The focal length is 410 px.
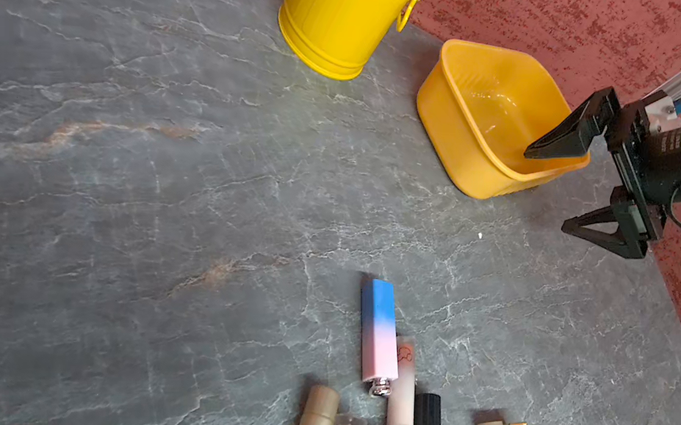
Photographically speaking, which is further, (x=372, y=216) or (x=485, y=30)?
(x=485, y=30)

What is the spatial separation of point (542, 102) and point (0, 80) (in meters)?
0.555

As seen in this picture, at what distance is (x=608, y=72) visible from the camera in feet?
2.234

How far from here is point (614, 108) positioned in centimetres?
34.2

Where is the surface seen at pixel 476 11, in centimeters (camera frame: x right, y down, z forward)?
(19.7, -26.4, 58.1)

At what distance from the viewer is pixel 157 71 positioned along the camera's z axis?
0.333 m

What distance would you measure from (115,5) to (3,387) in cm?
25.1

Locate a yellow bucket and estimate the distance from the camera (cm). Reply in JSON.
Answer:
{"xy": [343, 9], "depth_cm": 36.8}

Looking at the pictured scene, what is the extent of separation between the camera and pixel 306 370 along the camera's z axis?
275 mm

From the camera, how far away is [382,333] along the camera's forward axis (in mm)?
293

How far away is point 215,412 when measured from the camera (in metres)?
0.242

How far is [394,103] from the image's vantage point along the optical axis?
45.8cm

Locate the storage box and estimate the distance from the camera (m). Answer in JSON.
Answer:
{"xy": [456, 153], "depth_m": 0.420}

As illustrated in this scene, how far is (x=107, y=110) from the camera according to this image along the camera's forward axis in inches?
11.87

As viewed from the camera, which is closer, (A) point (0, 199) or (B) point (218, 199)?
(A) point (0, 199)

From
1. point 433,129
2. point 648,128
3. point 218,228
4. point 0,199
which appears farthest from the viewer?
point 433,129

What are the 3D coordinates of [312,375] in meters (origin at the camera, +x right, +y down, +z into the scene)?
(-0.017, 0.103, 0.275)

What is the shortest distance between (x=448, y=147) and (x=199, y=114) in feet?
0.773

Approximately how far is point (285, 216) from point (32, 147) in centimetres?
14.6
